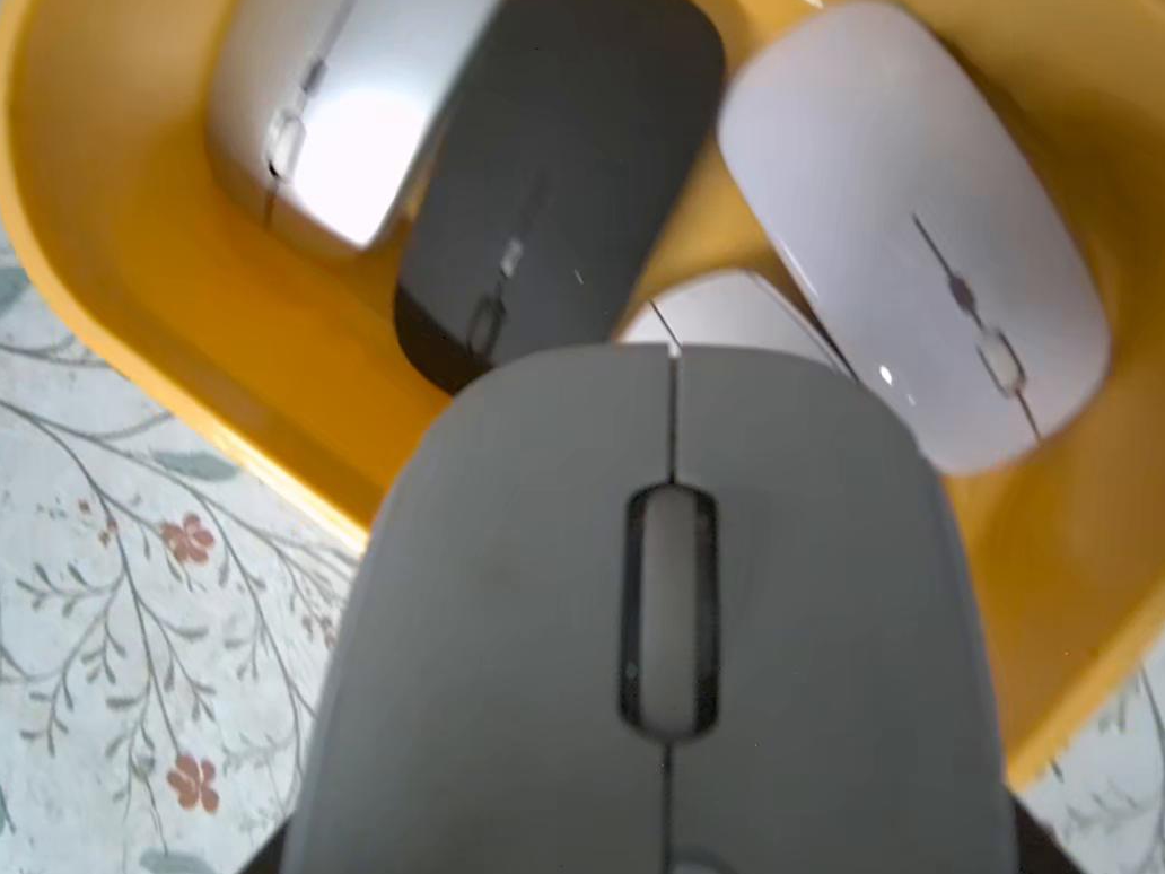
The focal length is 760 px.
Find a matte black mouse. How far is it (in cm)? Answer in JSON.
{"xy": [592, 87], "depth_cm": 18.1}
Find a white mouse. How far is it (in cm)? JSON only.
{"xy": [893, 190], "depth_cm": 17.7}
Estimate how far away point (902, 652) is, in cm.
6.8
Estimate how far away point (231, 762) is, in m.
0.236
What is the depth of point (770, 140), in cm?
18.4
